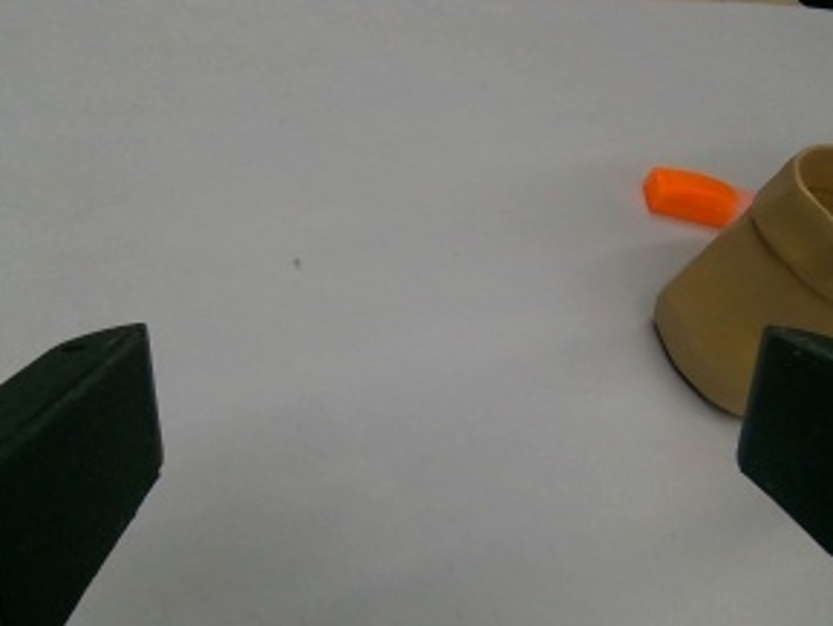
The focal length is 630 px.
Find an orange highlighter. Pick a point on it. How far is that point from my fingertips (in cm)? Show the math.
Where the fingertips would meet: pixel (465, 354), depth ≈ 11.2 cm
Orange highlighter: pixel (690, 197), depth ≈ 30.2 cm
Ahead = object depth - fingertip depth = 30.2 - 11.2 = 19.0 cm
Right of the fingertips ≈ 12.6 cm
Down from the fingertips ≈ -7.3 cm
Total distance = √(ahead² + right² + down²) = √(19.0² + 12.6² + (-7.3)²) = 23.9 cm
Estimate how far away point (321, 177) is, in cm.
26.8
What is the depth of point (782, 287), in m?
0.201
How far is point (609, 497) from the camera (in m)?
0.203
